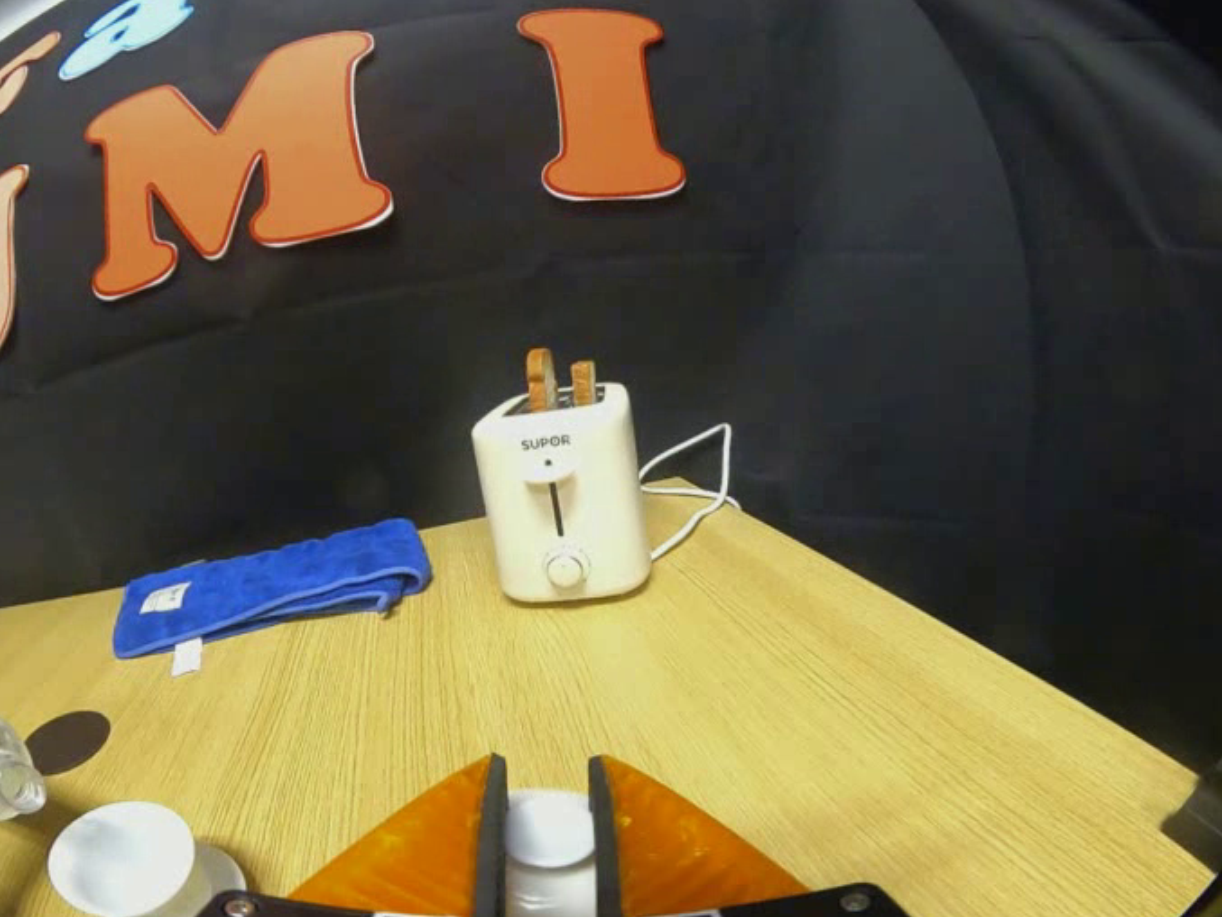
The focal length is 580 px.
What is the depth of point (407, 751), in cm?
30.4
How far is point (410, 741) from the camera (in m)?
0.32
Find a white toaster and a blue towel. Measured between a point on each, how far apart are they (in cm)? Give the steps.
White toaster: at (555, 452), depth ≈ 42.0 cm
Blue towel: at (345, 573), depth ≈ 53.4 cm
Gap in the image plane ≈ 23.0 cm
Depth gap = 53.4 - 42.0 = 11.4 cm
Total distance = √(gap in the image plane² + depth gap²) = √(23.0² + 11.4²) = 25.7 cm
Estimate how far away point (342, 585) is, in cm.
51.9
